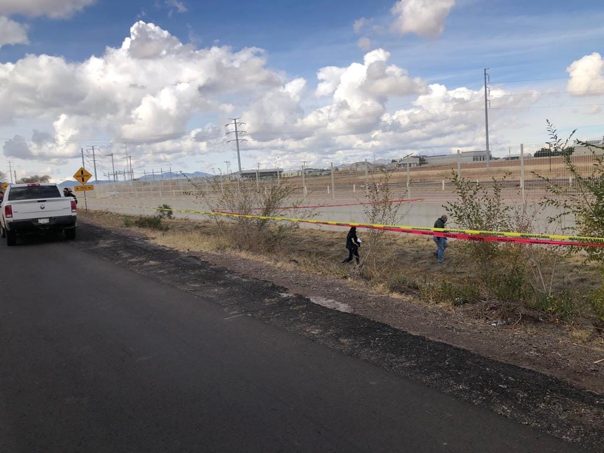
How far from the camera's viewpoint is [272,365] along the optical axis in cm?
488

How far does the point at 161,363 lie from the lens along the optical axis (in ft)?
16.5

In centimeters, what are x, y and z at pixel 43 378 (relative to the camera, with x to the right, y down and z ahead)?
(-256, 151, 475)

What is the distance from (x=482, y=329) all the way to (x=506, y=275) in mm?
1187

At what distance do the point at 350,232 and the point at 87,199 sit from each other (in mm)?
42201

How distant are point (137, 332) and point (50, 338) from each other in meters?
1.04

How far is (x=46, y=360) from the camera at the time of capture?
17.2 feet

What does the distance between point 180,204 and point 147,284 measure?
24268 millimetres

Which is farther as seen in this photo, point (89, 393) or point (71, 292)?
point (71, 292)

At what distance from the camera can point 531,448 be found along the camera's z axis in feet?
10.9

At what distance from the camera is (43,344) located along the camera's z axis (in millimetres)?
5793

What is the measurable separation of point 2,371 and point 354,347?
3.70 m

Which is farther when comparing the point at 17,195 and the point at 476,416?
the point at 17,195

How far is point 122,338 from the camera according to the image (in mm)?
5898

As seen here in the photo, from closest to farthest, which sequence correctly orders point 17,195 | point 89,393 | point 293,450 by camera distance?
point 293,450
point 89,393
point 17,195

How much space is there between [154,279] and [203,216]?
22.4 meters

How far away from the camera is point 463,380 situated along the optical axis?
14.4ft

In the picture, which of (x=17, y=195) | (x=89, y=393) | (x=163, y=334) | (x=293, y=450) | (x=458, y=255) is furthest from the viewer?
(x=17, y=195)

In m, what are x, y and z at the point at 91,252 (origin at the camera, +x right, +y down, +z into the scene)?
(-5.88, 0.72, 13.44)

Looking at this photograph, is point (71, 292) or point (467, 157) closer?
point (71, 292)

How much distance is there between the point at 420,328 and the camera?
230 inches

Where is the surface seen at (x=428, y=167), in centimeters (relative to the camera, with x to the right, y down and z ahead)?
(499, -234, 1892)

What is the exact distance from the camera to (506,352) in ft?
16.6
